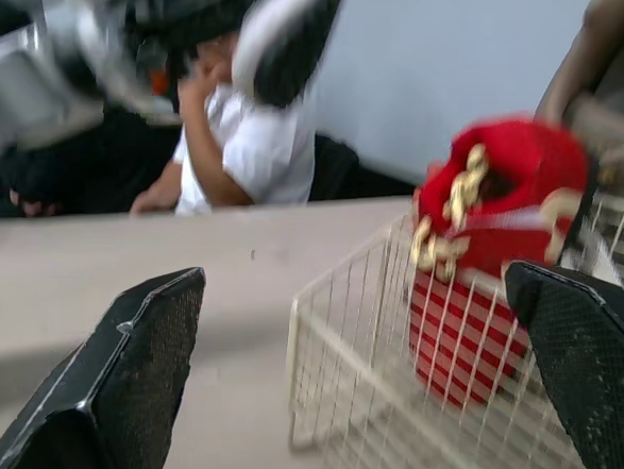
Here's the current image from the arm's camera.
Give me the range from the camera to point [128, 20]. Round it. Roughly 24 centimeters
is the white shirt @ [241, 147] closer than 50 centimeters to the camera No
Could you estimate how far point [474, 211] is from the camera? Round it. Roughly 19 centimeters
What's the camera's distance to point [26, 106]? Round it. Roughly 26 centimeters
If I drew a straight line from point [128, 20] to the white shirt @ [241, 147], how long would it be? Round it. Roughly 68 centimeters
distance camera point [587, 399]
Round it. Roughly 7 centimeters
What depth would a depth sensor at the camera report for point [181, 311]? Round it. Roughly 9 centimeters
